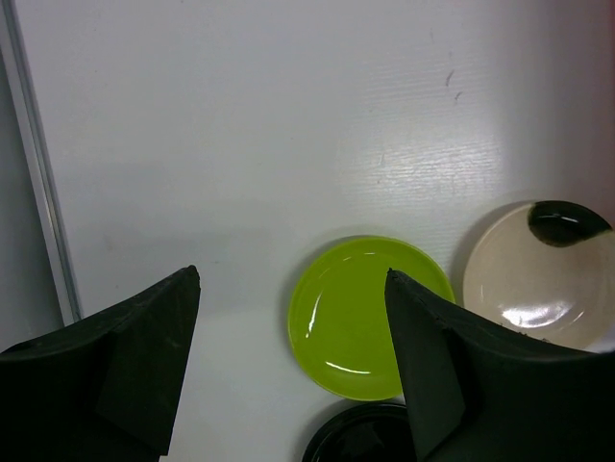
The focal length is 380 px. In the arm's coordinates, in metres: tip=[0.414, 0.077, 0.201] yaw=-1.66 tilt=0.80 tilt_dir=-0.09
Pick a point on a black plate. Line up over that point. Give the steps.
Black plate: pixel (368, 432)
Spot straight below the gripper: (301, 238)
Offset right in the image ≈ 0.063 m
Offset up in the image ≈ -0.185 m
Image right, in the arm's axes = (cos(yaw), sin(yaw)) = (cos(-1.66), sin(-1.66)) = (-0.089, -0.996)
Image up, in the arm's axes = (-sin(yaw), cos(yaw)) = (0.996, -0.089)
Move = offset right × image right + offset up × image up = 0.063 × (-0.089, -0.996) + (-0.185) × (0.996, -0.089) = (-0.190, -0.046) m
Target = tip + move = (0.414, 0.077) + (-0.190, -0.046) = (0.224, 0.031) m
Distance to move = √((-0.190)² + (-0.046)²) = 0.195 m
Already lined up (within 0.02 m)? 0.195 ≥ 0.02, so no
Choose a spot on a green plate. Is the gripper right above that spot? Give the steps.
Green plate: pixel (338, 324)
Spot straight below the gripper: (301, 238)
Offset right in the image ≈ 0.034 m
Offset up in the image ≈ -0.079 m
Image right, in the arm's axes = (cos(yaw), sin(yaw)) = (cos(-1.66), sin(-1.66)) = (-0.089, -0.996)
Image up, in the arm's axes = (-sin(yaw), cos(yaw)) = (0.996, -0.089)
Move = offset right × image right + offset up × image up = 0.034 × (-0.089, -0.996) + (-0.079) × (0.996, -0.089) = (-0.082, -0.027) m
Target = tip + move = (0.414, 0.077) + (-0.082, -0.027) = (0.332, 0.050) m
Distance to move = √((-0.082)² + (-0.027)²) = 0.086 m
Lined up (within 0.02 m)? 0.086 ≥ 0.02, so no
